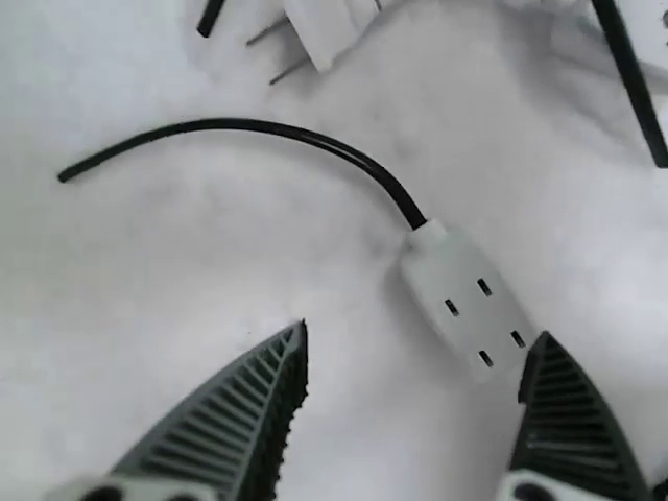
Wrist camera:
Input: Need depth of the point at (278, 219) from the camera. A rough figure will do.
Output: 15 centimeters
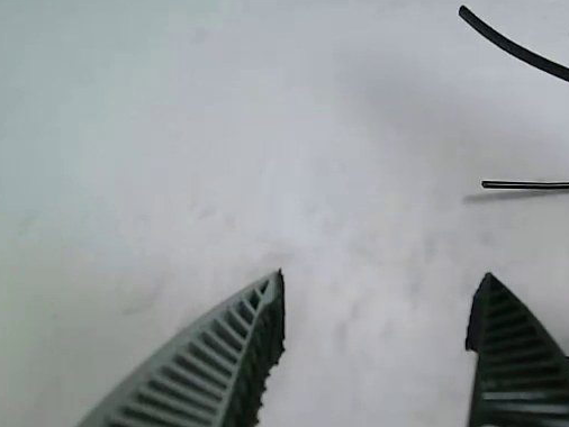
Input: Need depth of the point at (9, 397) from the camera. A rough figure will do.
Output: 20 centimeters
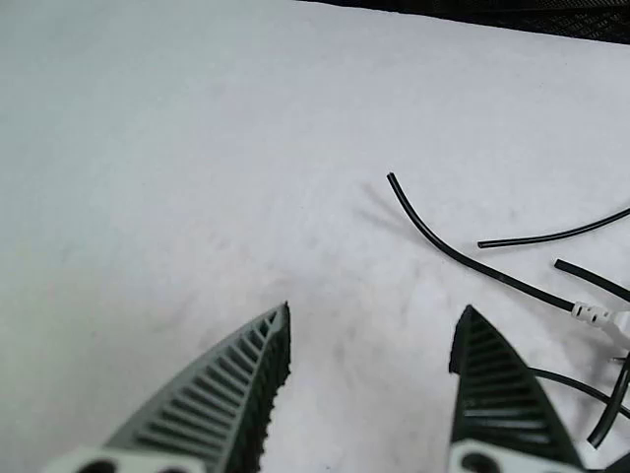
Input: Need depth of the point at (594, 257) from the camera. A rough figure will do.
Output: 23 centimeters
